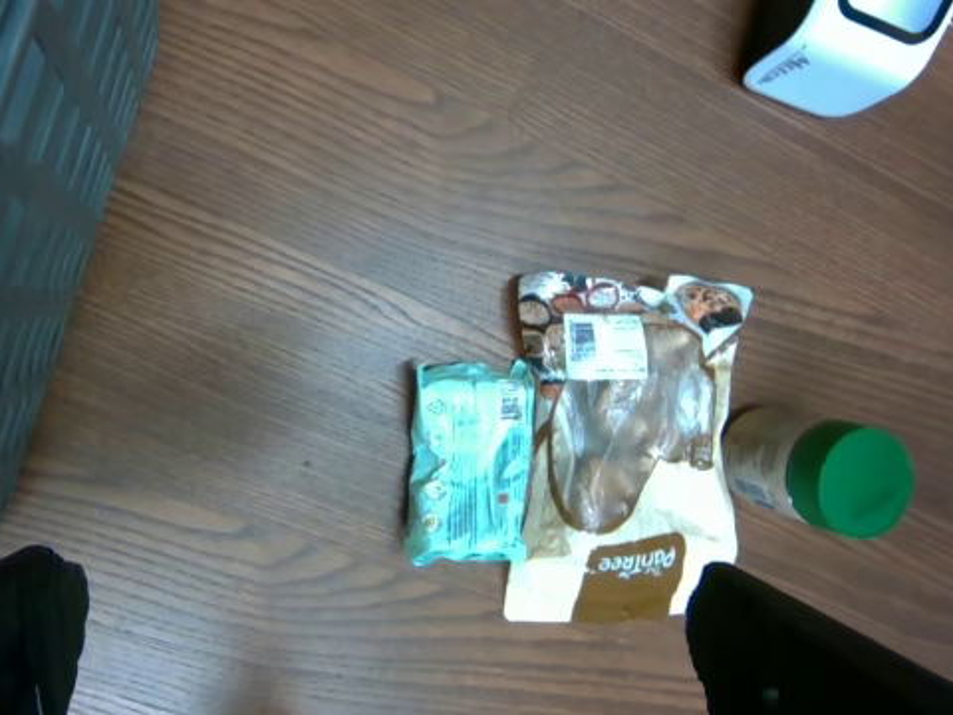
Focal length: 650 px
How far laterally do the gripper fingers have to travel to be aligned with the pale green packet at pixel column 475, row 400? 5.4 centimetres to the right, roughly.
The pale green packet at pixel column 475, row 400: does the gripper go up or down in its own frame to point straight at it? Go down.
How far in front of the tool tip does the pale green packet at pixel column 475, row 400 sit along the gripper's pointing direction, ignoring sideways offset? Around 26.2 centimetres forward.
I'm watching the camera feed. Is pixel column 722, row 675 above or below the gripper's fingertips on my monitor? In the image, pixel column 722, row 675 is below the gripper's fingertips.
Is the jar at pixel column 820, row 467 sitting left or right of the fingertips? Pretty sure it's right.
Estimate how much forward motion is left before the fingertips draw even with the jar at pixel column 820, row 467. Roughly 23.0 centimetres ahead of the tips.
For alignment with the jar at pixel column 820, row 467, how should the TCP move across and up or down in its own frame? The gripper should go 24.9 centimetres to the right and 14.3 centimetres down.
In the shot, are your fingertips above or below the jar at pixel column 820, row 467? The fingertips appear below the jar at pixel column 820, row 467 in the shot.
